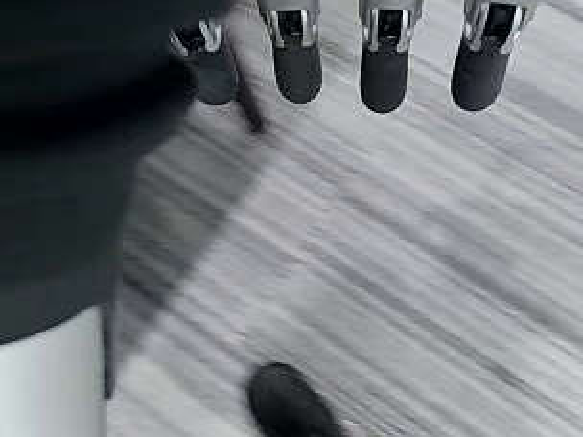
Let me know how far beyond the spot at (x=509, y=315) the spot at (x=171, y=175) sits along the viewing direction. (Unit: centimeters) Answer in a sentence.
The distance from the camera to the spot at (x=171, y=175) minus the distance to the spot at (x=509, y=315) comes out to 9.0 centimetres.
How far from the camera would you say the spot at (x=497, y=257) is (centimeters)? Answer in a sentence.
The spot at (x=497, y=257) sits 58.7 centimetres from the camera.
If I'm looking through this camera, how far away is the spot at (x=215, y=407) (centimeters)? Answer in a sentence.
From where the picture was taken, the spot at (x=215, y=407) is about 58.8 centimetres away.
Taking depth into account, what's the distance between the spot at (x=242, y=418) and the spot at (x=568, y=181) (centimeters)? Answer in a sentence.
The real-world distance between the spot at (x=242, y=418) and the spot at (x=568, y=181) is approximately 40.3 centimetres.
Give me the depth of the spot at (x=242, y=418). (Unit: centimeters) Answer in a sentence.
The camera sees the spot at (x=242, y=418) at a depth of 58.1 centimetres.
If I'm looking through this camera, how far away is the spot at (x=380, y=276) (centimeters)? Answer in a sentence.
Along the camera's viewing axis, the spot at (x=380, y=276) is 60.0 centimetres out.
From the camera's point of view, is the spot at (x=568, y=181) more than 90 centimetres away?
no
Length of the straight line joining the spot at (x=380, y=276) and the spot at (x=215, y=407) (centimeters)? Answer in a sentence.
A straight line from the spot at (x=380, y=276) to the spot at (x=215, y=407) would be 20.5 centimetres long.
